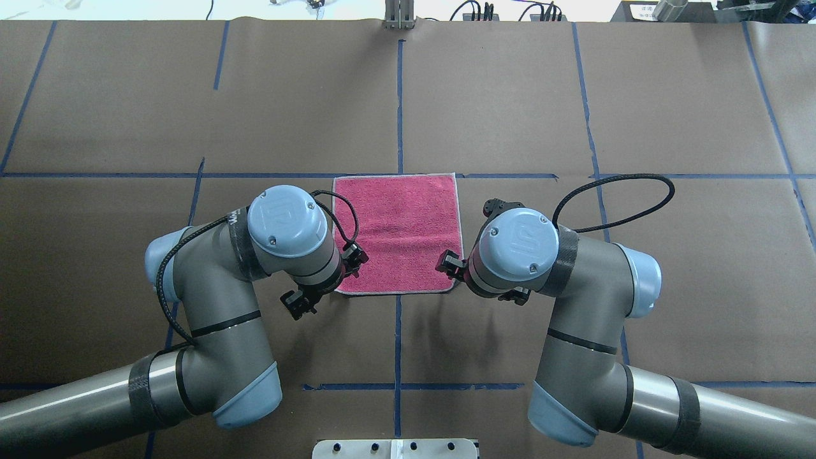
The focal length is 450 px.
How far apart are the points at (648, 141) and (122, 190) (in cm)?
107.3
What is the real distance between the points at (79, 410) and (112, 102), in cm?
73.7
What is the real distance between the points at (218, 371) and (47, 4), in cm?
128.6
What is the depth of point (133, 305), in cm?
79.8
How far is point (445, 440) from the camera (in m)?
0.718
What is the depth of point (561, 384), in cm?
47.1
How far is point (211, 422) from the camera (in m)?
0.733
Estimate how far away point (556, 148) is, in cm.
92.9
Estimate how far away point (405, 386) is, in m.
0.757
